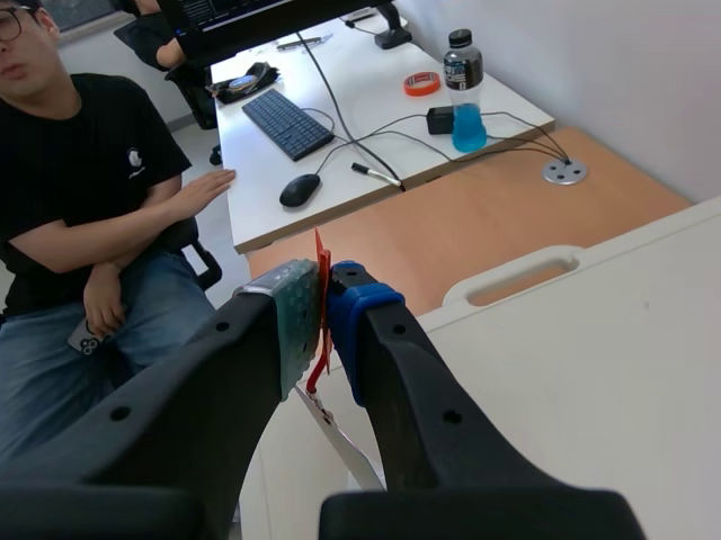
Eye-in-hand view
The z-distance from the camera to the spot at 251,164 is 1051 mm.
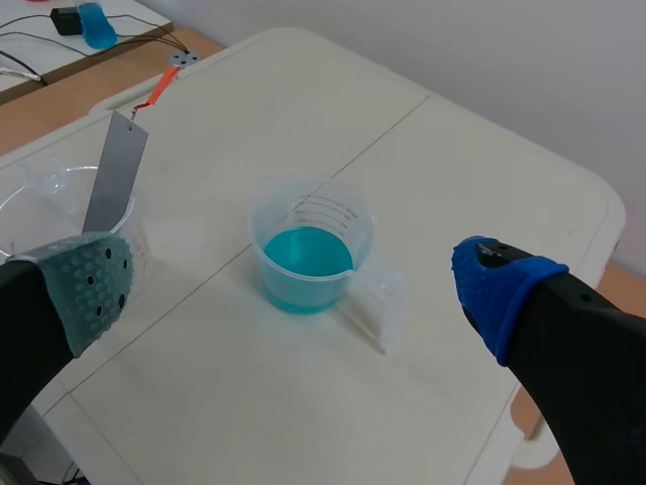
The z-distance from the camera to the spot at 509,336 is 93 mm.
